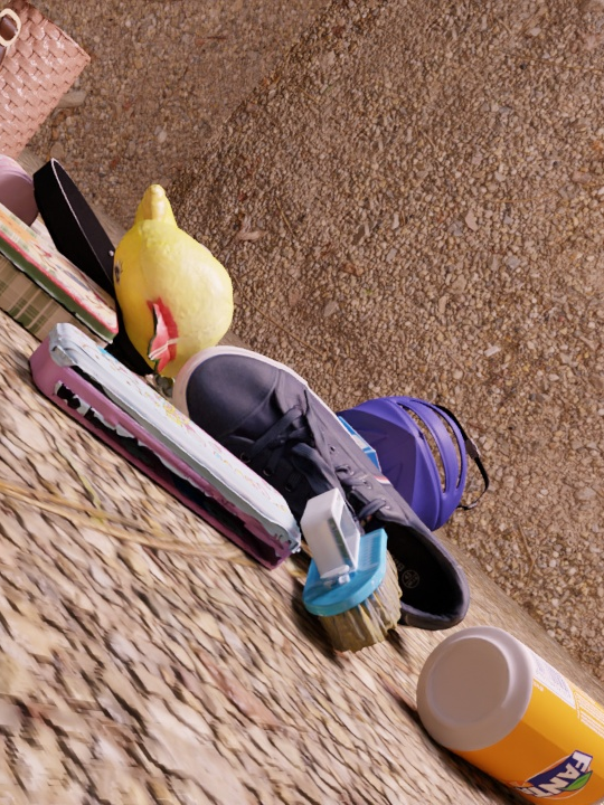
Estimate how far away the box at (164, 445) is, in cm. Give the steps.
Opposite edges: (40, 345), (299, 549)
Physical size across the view ≈ 21.4 cm
Size in the image = √((299 − 40)² + (549 − 345)²) = 330 px
Focal length ≈ 1030 px
Distance = focal length × physical size ÷ size in the image = 1030 × 21.4 ÷ 330 = 66.8 cm
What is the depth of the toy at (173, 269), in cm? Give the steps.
Opposite edges: (137, 208), (230, 328)
Physical size across the view ≈ 12.7 cm
Size in the image = √((230 − 137)² + (328 − 208)²) = 152 px
Distance = focal length × physical size ÷ size in the image = 1030 × 12.7 ÷ 152 = 86.1 cm
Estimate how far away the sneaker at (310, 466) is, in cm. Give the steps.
Opposite edges: (199, 354), (467, 612)
Physical size across the view ≈ 28.3 cm
Size in the image = √((467 − 199)² + (612 − 354)²) = 372 px
Distance = focal length × physical size ÷ size in the image = 1030 × 28.3 ÷ 372 = 78.4 cm
